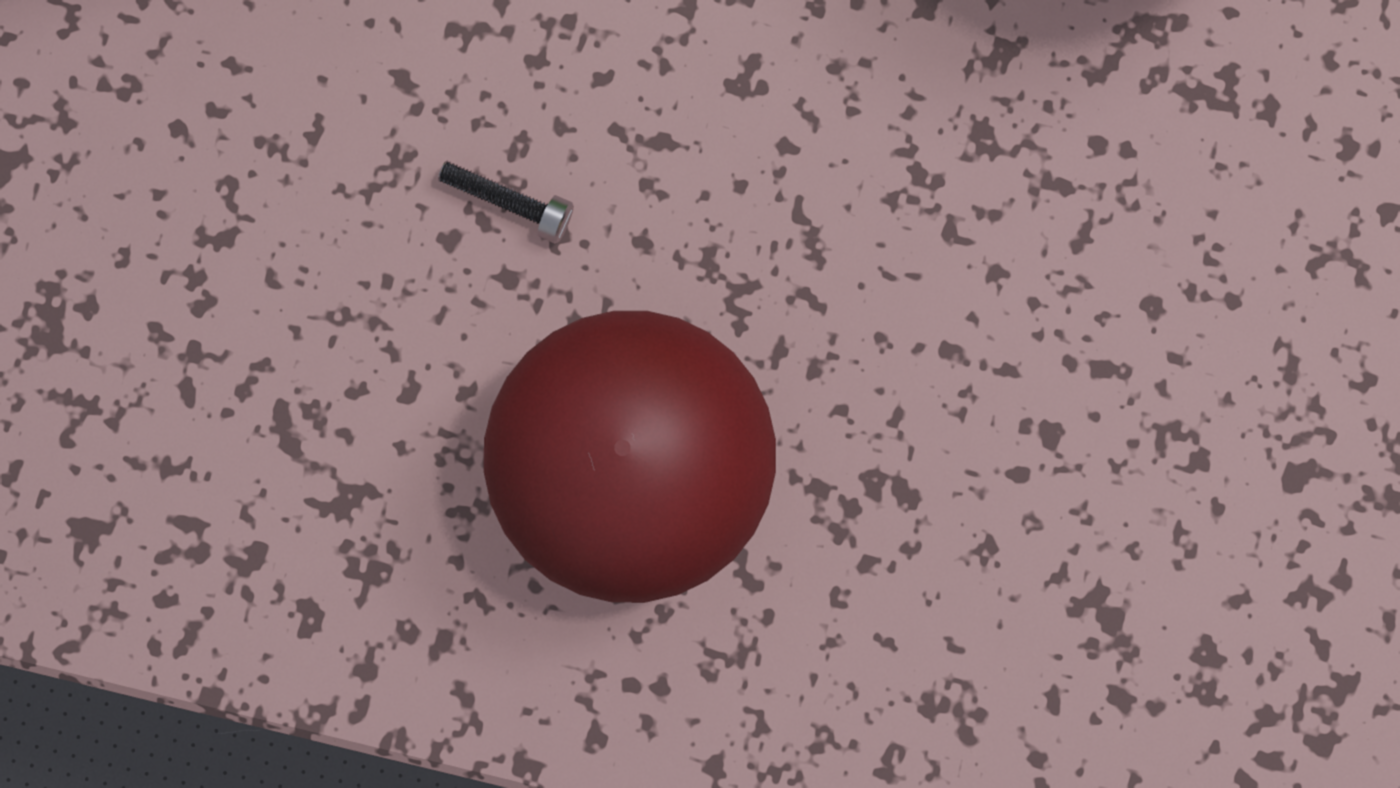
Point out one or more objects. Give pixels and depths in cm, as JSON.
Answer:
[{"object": "bolt", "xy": [512, 200], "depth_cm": 36.3}]

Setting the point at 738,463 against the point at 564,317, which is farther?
the point at 564,317

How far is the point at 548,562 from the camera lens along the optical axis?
32.2 centimetres

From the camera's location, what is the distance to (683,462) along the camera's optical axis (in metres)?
0.310

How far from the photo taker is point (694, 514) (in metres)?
0.313

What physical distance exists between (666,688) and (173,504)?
0.364 ft

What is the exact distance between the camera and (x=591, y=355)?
1.038ft

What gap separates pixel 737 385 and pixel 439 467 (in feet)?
0.253

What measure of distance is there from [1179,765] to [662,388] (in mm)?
139

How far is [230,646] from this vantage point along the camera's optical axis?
0.362 metres

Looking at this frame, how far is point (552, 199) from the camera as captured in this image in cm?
36.1

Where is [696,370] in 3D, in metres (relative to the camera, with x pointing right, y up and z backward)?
(-0.001, 0.004, -0.317)

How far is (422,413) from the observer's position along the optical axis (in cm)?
36.6

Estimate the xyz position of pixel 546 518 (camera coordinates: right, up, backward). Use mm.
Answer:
(-28, -23, -314)

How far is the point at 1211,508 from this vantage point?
0.363 meters

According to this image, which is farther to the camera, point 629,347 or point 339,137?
point 339,137
